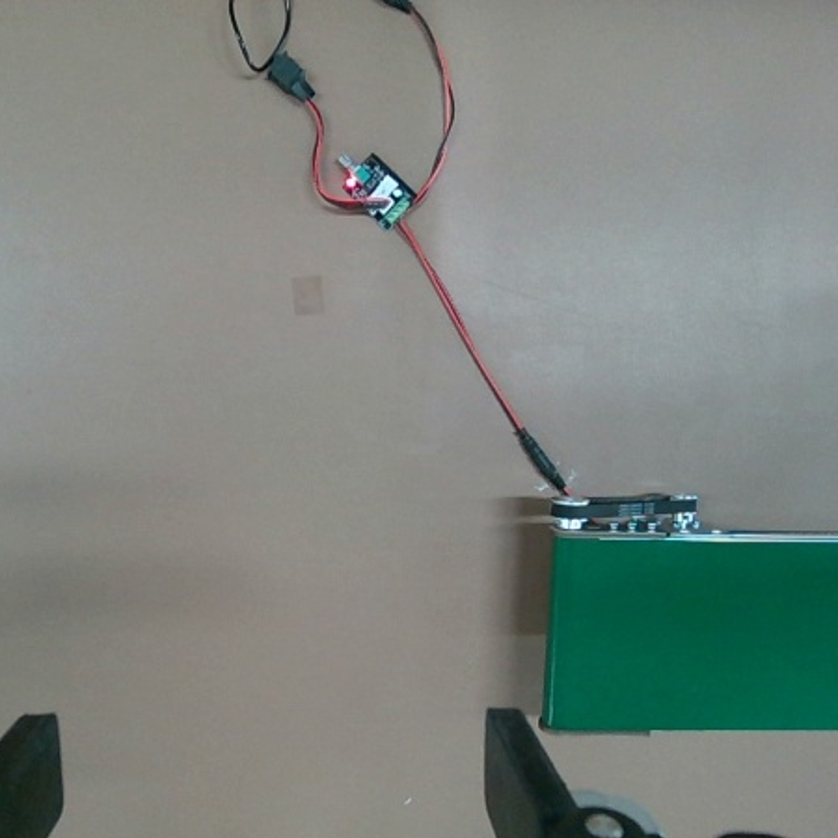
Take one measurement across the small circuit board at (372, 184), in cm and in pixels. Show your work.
Physical size ≈ 6.5 cm
Edge pixels: (343, 155), (402, 214)
Size in the image = √((402 − 343)² + (214 − 155)²) = 83 px
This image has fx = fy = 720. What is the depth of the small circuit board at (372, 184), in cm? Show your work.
Distance = focal length × physical size / size in the image = 720 × 6.5 / 83 = 56.4 cm
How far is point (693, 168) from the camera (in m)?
0.56
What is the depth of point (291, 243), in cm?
56.4
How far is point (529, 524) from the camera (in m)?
0.59
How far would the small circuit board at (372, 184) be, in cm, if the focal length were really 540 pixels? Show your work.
Distance = focal length × physical size / size in the image = 540 × 6.5 / 83 = 42.3 cm
